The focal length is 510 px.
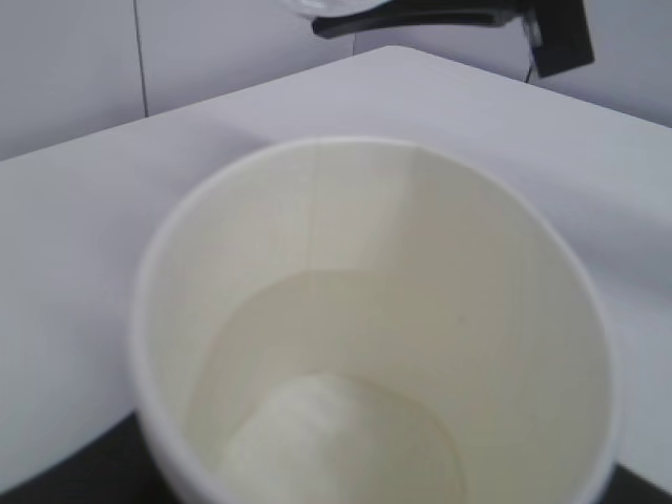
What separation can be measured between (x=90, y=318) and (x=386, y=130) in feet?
0.957

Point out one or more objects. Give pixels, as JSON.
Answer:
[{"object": "cup", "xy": [378, 337]}]

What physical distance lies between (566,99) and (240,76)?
1.187 ft

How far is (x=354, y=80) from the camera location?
54.1cm

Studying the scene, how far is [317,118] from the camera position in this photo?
1.456 feet

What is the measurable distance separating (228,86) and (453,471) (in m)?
0.420

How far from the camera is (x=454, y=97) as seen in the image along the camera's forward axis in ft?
1.775

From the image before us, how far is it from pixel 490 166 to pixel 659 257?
0.437 ft

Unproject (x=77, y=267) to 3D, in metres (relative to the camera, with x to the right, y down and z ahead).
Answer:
(-0.123, 0.015, 0.247)

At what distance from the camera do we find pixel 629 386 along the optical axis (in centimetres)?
23.0

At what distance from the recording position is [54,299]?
0.748 feet

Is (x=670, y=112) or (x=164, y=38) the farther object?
(x=670, y=112)

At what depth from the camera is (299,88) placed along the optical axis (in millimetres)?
498

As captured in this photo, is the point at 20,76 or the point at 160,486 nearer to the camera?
the point at 160,486

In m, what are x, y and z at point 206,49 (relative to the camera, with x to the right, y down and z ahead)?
(-0.110, -0.157, 0.440)

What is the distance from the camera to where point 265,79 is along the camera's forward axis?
0.519 m

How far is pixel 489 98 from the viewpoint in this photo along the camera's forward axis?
0.554 meters
